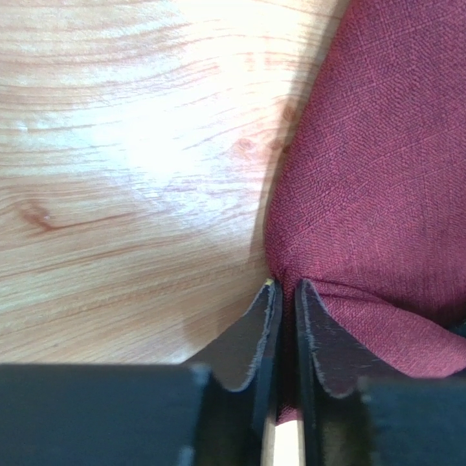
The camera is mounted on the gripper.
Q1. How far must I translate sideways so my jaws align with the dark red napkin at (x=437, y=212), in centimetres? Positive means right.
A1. 6.5

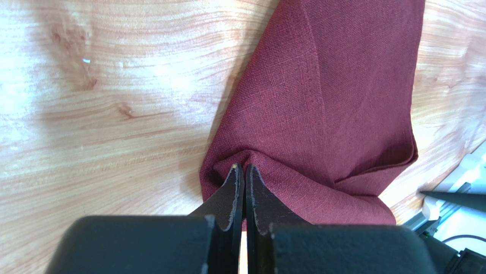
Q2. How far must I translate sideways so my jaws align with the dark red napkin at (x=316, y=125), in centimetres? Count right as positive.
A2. 5.4

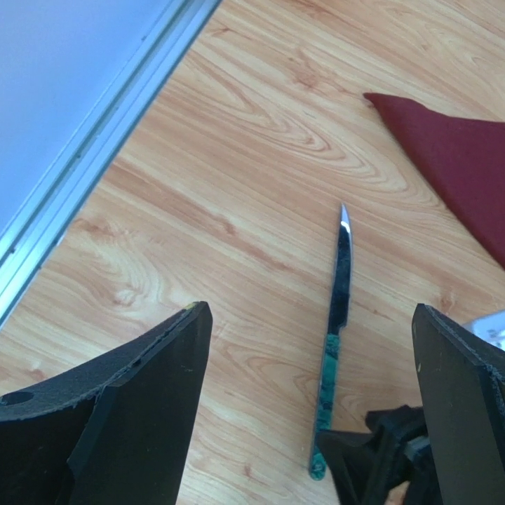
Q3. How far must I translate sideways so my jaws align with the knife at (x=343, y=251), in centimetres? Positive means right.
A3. 2.6

